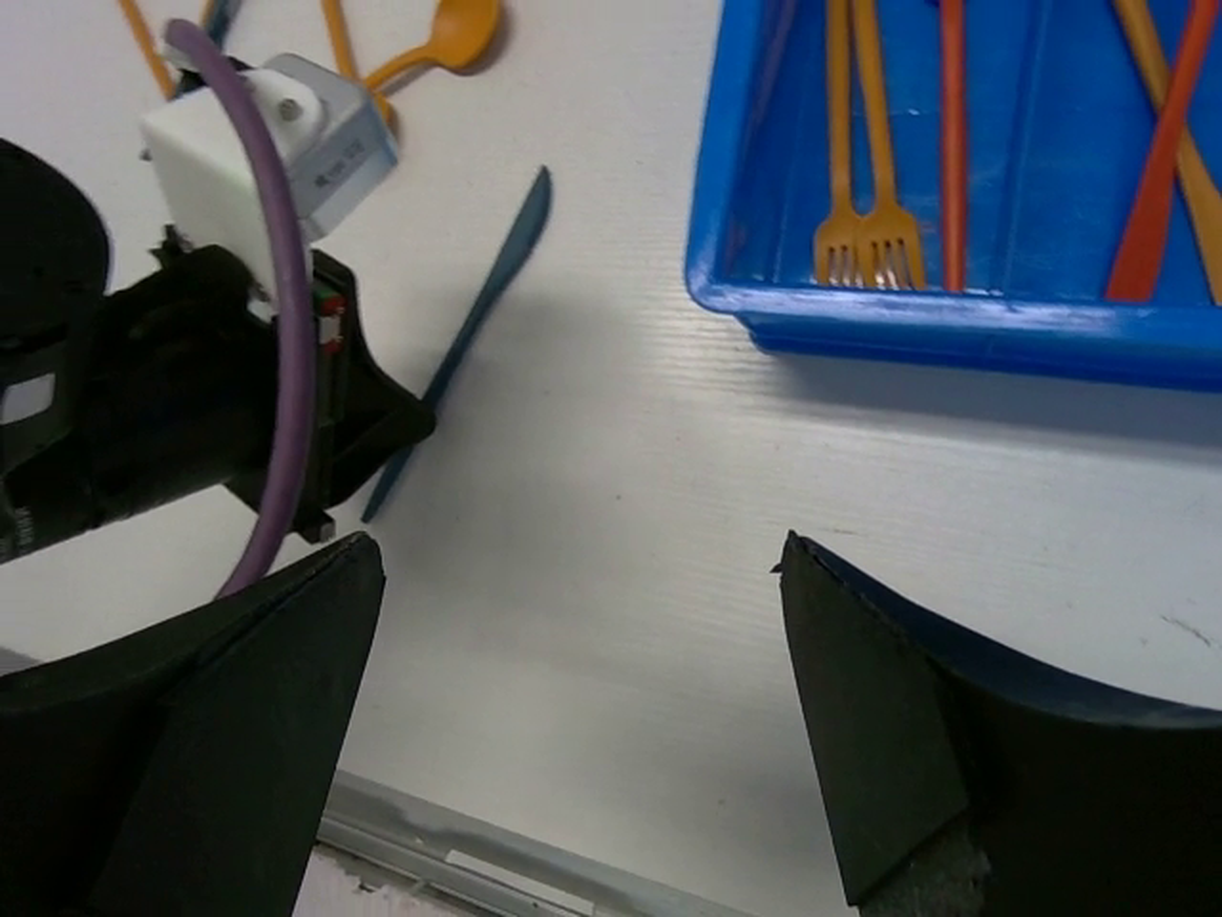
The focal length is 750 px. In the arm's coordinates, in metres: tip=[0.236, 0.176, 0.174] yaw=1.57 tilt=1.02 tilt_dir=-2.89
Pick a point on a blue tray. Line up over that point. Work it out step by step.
Blue tray: pixel (917, 325)
Going straight down, the gripper lands at: (748, 543)
Gap right in the image ≈ 0.065 m
Gap up in the image ≈ 0.061 m
Image right, in the arm's axes = (cos(yaw), sin(yaw)) = (cos(1.57), sin(1.57)) = (0.001, 1.000)
Image up, in the arm's axes = (-sin(yaw), cos(yaw)) = (-1.000, 0.001)
Move = gap right * image right + gap up * image up = 0.065 * (0.001, 1.000) + 0.061 * (-1.000, 0.001) = (-0.061, 0.065) m
Target = tip + move = (0.236, 0.176) + (-0.061, 0.065) = (0.175, 0.241) m
Distance to move = sqrt((-0.061)^2 + 0.065^2) = 0.089 m
Already lined up (within 0.02 m)? 0.089 >= 0.02, so no
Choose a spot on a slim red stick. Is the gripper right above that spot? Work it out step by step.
Slim red stick: pixel (953, 134)
Going straight down, the gripper lands at: (748, 543)
Gap right in the image ≈ 0.080 m
Gap up in the image ≈ 0.150 m
Image right, in the arm's axes = (cos(yaw), sin(yaw)) = (cos(1.57), sin(1.57)) = (0.001, 1.000)
Image up, in the arm's axes = (-sin(yaw), cos(yaw)) = (-1.000, 0.001)
Move = gap right * image right + gap up * image up = 0.080 * (0.001, 1.000) + 0.150 * (-1.000, 0.001) = (-0.150, 0.080) m
Target = tip + move = (0.236, 0.176) + (-0.150, 0.080) = (0.086, 0.256) m
Distance to move = sqrt((-0.150)^2 + 0.080^2) = 0.170 m
Lined up (within 0.02 m)? 0.170 >= 0.02, so no
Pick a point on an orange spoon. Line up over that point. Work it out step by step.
Orange spoon: pixel (449, 37)
Going straight down, the gripper lands at: (748, 543)
Gap right in the image ≈ -0.137 m
Gap up in the image ≈ 0.239 m
Image right, in the arm's axes = (cos(yaw), sin(yaw)) = (cos(1.57), sin(1.57)) = (0.001, 1.000)
Image up, in the arm's axes = (-sin(yaw), cos(yaw)) = (-1.000, 0.001)
Move = gap right * image right + gap up * image up = -0.137 * (0.001, 1.000) + 0.239 * (-1.000, 0.001) = (-0.239, -0.137) m
Target = tip + move = (0.236, 0.176) + (-0.239, -0.137) = (-0.003, 0.039) m
Distance to move = sqrt((-0.239)^2 + (-0.137)^2) = 0.275 m
Already lined up (within 0.02 m)? 0.275 >= 0.02, so no
